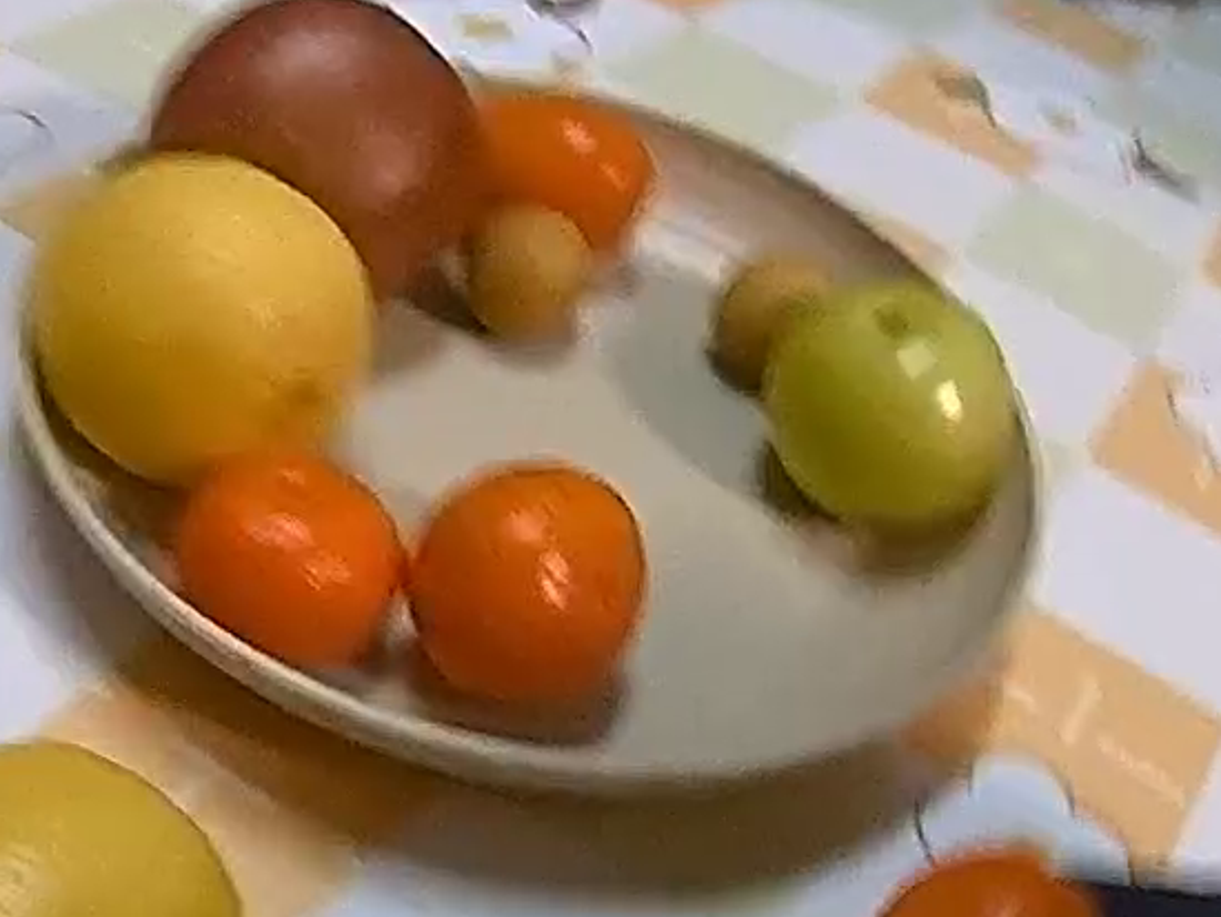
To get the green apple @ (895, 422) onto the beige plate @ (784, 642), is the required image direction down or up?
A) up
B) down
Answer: B
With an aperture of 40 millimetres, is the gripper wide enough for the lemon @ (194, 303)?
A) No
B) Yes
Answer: A
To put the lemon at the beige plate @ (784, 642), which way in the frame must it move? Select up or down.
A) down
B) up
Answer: A
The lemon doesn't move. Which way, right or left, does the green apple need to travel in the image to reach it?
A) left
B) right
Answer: A
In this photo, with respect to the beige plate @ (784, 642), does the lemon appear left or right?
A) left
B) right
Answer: A
